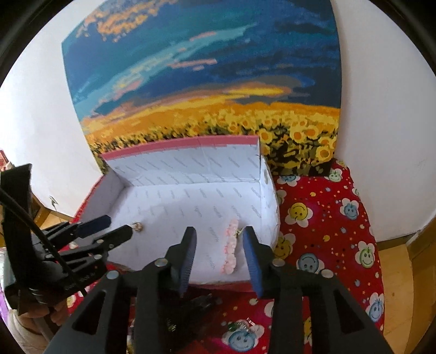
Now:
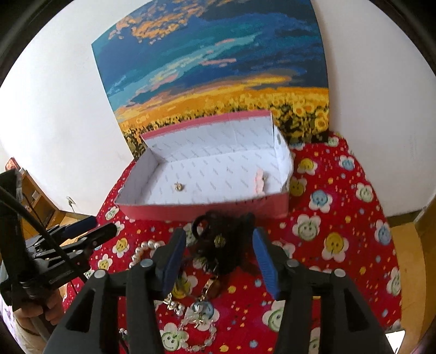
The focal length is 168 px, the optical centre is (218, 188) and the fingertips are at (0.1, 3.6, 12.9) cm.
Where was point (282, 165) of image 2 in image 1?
[267, 215]
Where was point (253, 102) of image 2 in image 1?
[237, 120]
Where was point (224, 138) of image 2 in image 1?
[196, 165]
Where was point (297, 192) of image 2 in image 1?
[281, 253]
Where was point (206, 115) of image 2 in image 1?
[176, 134]
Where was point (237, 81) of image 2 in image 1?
[216, 90]
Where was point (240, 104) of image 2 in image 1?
[218, 122]
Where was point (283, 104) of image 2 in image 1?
[277, 125]
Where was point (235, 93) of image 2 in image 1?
[213, 108]
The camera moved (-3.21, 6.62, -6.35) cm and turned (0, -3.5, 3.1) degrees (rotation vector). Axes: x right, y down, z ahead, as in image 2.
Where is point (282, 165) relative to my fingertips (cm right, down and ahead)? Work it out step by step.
Same point in image 1: (267, 215)
Lens distortion: small
Corrected for the turn = (267, 215) rotated by (0, 3.5, -3.1) degrees = (280, 213)
Disparity in y = 213 − 165 = 48 px
Pixels from centre = 213 − 188 = 25 px
Depth = (focal length × move down − pixels from centre × move ahead) ÷ disparity = (168 × 6.62 − 25 × (-6.35)) ÷ 48 = (1112.16 − (-158.75)) ÷ 48 = 1270.91 ÷ 48 = 26.5 cm
Right of the camera ≈ 10.8 cm
Down from the camera ≈ -3.8 cm
Offset = (right, down, depth) − fingertips = (10.8, -3.8, 26.5) − (0.1, 3.6, 12.9) = (10.7, -7.4, 13.6) cm
Between the fingers? no
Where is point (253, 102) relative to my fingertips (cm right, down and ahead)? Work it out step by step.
Same point in image 1: (237, 120)
Lens distortion: too large to triangulate
Depth ≈ 28.0 cm
Right of the camera ≈ 6.6 cm
Down from the camera ≈ -16.3 cm
Offset = (right, down, depth) − fingertips = (6.6, -16.3, 28.0) − (0.1, 3.6, 12.9) = (6.5, -19.9, 15.1) cm
Between the fingers? no
